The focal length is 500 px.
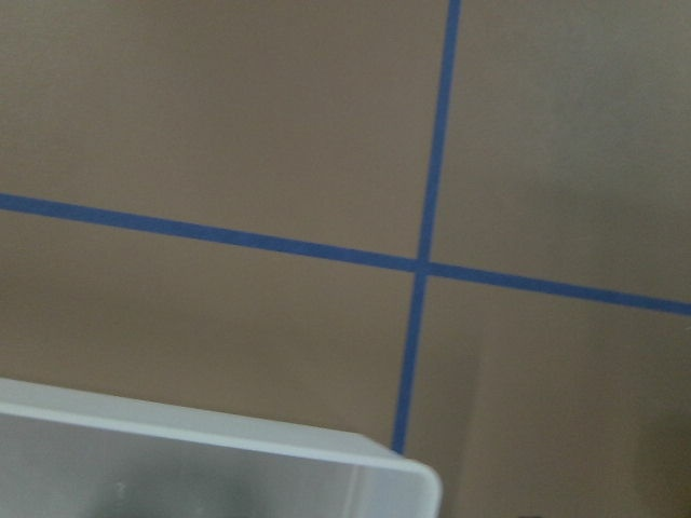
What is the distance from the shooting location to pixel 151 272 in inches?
13.04

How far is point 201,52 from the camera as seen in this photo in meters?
0.351

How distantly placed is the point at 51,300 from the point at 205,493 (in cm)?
15.8

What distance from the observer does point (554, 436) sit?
378 millimetres

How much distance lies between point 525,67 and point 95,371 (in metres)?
0.387

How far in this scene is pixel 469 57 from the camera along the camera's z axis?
0.392 metres

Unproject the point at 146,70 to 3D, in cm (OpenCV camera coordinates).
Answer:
(-13.6, -13.0, 34.2)

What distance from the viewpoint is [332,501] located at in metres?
0.339

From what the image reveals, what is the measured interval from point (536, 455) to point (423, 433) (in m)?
0.091

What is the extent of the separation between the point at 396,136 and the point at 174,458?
27.0cm

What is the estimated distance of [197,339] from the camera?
1.093 feet

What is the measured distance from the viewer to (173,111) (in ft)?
1.127

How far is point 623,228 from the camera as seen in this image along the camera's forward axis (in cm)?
40.6

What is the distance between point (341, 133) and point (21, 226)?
0.221m

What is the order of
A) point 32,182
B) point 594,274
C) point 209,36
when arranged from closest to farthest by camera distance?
point 32,182
point 209,36
point 594,274

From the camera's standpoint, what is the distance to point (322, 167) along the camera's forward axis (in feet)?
1.184

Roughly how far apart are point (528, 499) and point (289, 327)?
219mm

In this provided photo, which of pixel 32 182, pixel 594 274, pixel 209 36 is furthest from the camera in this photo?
pixel 594 274

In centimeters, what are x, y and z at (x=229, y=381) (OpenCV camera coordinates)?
(-7.8, 8.1, 33.5)

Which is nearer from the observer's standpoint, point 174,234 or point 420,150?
point 174,234

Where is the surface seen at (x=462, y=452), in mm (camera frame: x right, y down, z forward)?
(85, 139, 363)

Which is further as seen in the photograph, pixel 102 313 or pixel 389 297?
pixel 389 297
